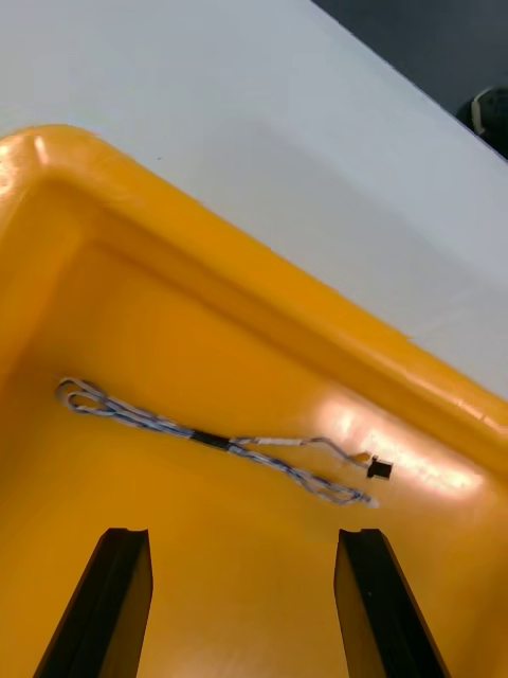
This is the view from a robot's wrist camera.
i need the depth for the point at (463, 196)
21.7 centimetres
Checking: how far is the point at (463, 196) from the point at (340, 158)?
7.1 centimetres
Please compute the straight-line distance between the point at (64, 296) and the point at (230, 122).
10.8 centimetres
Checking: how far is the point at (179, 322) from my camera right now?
18.8 centimetres
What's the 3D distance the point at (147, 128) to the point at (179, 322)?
8.6 centimetres
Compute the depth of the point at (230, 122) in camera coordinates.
19.0 centimetres
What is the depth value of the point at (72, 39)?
17.5 centimetres
